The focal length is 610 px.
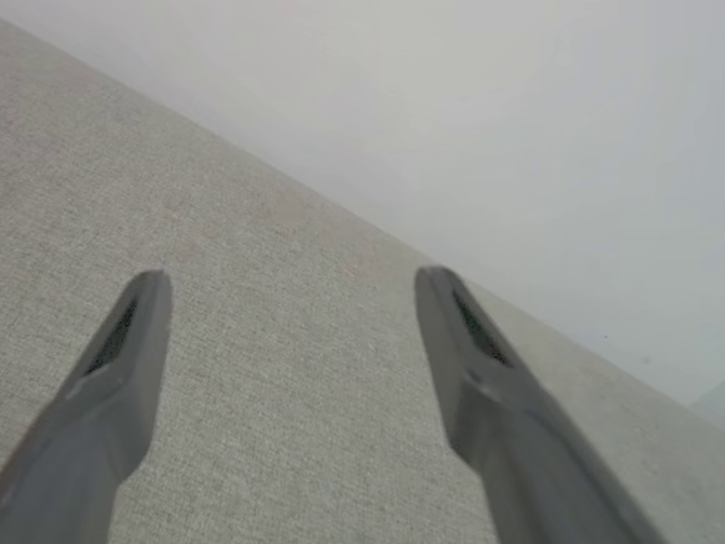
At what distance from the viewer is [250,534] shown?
0.225 m

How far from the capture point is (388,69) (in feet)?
1.846

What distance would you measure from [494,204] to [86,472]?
628 millimetres

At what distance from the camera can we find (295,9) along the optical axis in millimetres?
520

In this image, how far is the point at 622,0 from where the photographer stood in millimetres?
537

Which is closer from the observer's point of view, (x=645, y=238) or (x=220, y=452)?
(x=220, y=452)

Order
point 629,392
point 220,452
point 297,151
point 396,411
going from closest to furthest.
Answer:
point 220,452, point 396,411, point 629,392, point 297,151

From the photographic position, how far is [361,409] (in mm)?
288

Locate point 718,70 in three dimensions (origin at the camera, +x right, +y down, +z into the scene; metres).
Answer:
(0.334, -0.190, 0.586)

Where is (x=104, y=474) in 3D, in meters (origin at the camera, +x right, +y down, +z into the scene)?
(-0.031, 0.025, 0.075)

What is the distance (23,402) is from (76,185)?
0.406ft

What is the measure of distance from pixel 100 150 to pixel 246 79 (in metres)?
0.266

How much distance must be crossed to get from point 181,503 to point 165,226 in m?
0.139

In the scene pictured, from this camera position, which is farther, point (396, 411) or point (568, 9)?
point (568, 9)

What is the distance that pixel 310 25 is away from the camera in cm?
53.0

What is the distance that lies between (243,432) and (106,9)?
0.433 meters

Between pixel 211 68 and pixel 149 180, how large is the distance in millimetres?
266

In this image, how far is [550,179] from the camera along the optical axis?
65.3 cm

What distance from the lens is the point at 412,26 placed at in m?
0.537

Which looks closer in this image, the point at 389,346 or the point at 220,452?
the point at 220,452

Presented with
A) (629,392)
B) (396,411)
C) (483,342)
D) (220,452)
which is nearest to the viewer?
(483,342)

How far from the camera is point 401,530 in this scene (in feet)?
0.851

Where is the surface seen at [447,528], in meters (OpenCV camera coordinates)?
(0.034, 0.104, 0.270)
